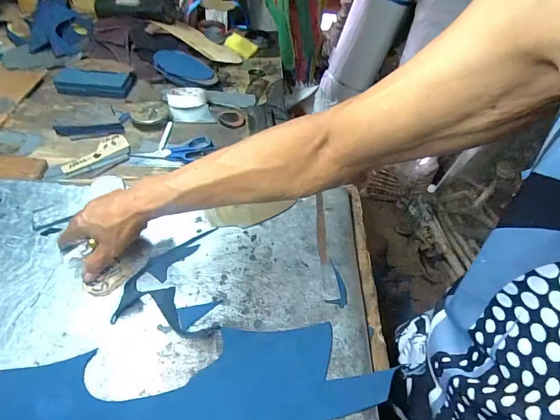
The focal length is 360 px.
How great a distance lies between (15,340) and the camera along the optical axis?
419mm

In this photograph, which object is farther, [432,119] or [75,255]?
[75,255]

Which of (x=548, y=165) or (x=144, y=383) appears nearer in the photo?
(x=548, y=165)

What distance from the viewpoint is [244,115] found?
0.78 m

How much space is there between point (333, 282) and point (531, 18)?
356 mm

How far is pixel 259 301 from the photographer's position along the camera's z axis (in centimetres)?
46.9

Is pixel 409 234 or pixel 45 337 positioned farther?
pixel 409 234

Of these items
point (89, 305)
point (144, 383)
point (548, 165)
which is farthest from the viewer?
point (89, 305)

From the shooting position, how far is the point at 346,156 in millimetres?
336

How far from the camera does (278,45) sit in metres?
1.04

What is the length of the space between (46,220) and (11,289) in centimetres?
11.3

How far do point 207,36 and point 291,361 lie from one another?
0.94m

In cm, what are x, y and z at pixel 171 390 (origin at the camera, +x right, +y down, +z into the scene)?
(-11.8, 19.6, 39.4)

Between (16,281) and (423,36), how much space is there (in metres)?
1.86

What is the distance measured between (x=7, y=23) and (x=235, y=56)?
58.8 centimetres

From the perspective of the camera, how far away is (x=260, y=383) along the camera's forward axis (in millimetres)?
405

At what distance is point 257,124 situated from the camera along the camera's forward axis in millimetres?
761

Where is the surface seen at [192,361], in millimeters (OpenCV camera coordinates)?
(-100, 174, 415)

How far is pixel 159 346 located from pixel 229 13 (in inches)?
38.92

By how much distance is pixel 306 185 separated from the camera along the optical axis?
1.242ft

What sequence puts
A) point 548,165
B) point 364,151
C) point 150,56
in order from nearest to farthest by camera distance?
point 548,165 → point 364,151 → point 150,56

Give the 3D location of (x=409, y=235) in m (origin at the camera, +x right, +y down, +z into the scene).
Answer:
(0.617, 0.124, 1.728)

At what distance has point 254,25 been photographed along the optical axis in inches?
43.94
